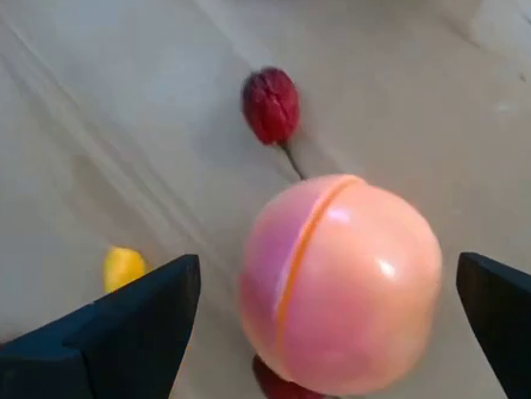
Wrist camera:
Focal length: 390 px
- Quick check: width of the round pink-orange toy fruit?
- 1.7 inches
- For a two-finger grasp, how wide is the red cherry located at (269, 91)?
- 0.6 inches
- What distance separates the red cherry located at (269, 91) from the camera?
- 4.3 inches
